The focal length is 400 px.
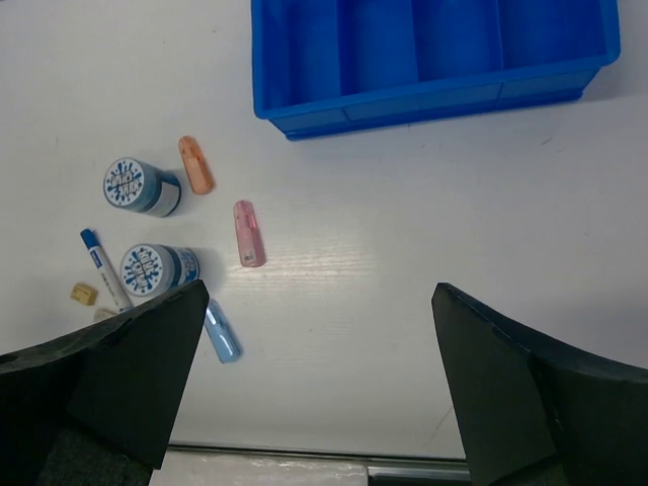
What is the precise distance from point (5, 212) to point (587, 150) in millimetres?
812

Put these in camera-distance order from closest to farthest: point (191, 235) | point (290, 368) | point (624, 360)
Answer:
point (624, 360) → point (290, 368) → point (191, 235)

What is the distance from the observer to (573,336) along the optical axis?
1.320ft

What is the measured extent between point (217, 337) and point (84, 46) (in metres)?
0.503

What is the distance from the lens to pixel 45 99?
0.621 meters

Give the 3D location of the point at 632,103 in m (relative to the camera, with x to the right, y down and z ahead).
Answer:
(0.312, -0.142, 0.409)

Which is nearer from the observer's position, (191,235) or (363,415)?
(363,415)

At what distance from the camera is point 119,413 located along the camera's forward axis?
0.092 metres

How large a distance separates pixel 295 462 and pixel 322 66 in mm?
480

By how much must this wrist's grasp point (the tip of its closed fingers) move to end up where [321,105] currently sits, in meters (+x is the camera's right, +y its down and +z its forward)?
(-0.006, -0.158, 0.260)

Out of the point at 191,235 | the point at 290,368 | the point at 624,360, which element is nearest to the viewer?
the point at 624,360

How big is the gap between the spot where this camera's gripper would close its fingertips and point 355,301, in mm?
320

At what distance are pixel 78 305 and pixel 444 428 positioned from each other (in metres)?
0.517

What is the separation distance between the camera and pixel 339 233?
476mm

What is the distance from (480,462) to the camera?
102mm

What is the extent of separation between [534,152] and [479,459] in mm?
404

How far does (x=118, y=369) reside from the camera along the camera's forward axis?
0.091m

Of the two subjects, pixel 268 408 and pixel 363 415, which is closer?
pixel 363 415

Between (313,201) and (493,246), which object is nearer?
(493,246)

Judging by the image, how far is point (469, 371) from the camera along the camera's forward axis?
11.0 cm

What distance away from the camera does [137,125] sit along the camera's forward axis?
570mm

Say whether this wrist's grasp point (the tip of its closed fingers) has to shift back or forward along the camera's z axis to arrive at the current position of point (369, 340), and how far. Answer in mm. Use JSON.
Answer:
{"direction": "forward", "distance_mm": 306}

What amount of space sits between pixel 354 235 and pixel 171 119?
312 millimetres

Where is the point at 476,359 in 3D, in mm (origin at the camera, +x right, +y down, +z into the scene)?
(38, 32, 104)

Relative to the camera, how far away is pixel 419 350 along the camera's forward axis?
43.9cm

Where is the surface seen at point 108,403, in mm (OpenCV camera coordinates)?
(-50, 36, 87)

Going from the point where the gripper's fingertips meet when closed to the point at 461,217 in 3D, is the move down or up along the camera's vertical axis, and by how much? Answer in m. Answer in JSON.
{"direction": "up", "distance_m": 0.045}
